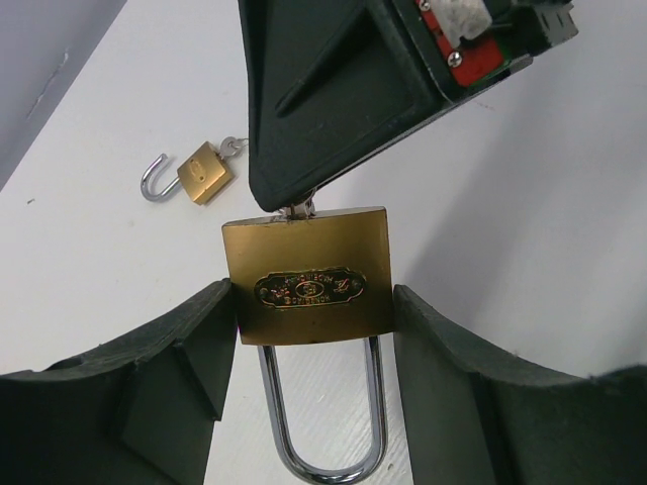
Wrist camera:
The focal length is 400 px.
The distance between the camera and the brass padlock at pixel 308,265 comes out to 13.2 cm.
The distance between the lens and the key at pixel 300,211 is 13.8 cm.
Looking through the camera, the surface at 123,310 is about 35.0 cm away.
